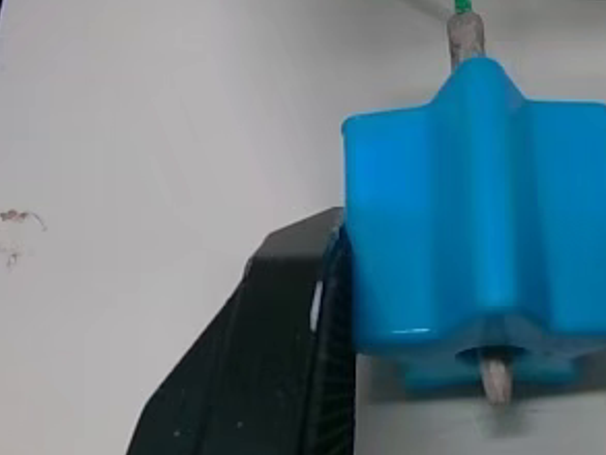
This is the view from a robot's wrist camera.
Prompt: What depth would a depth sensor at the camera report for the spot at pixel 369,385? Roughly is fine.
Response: 10 centimeters.

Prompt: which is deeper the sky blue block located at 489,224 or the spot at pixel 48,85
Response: The spot at pixel 48,85.

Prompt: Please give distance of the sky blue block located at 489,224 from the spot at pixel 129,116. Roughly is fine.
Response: 6 centimeters.

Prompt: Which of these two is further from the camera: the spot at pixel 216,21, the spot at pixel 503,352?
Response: The spot at pixel 216,21.

